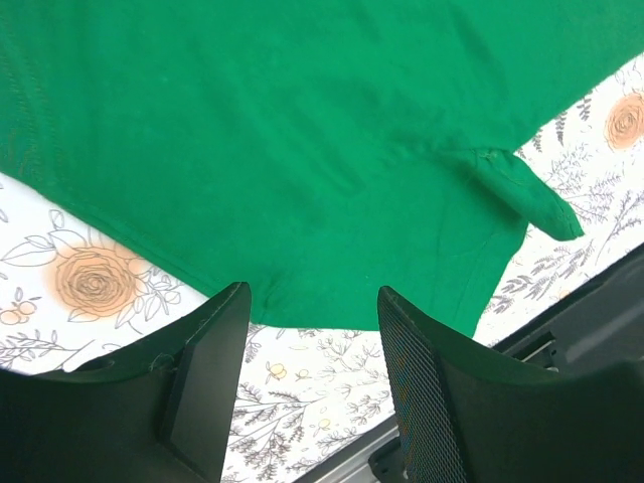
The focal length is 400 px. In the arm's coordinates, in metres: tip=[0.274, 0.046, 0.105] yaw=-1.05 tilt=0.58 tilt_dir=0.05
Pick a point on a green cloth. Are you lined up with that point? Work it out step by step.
Green cloth: at (312, 151)
Spot straight below the gripper: (269, 222)
Offset right in the picture ≈ 0.025 m
Offset up in the picture ≈ 0.040 m
Picture right, in the arm's axes = (cos(yaw), sin(yaw)) = (cos(-1.05), sin(-1.05)) = (0.498, -0.867)
Picture up, in the arm's axes = (-sin(yaw), cos(yaw)) = (0.867, 0.498)
Move = offset right · picture right + offset up · picture up = 0.025 · (0.498, -0.867) + 0.040 · (0.867, 0.498) = (0.047, -0.002) m
Goal = tip + move = (0.274, 0.046) + (0.047, -0.002) = (0.321, 0.044) m
Length of the move = √(0.047² + (-0.002)²) = 0.047 m
Lined up (within 0.02 m)? 0.047 ≥ 0.02, so no
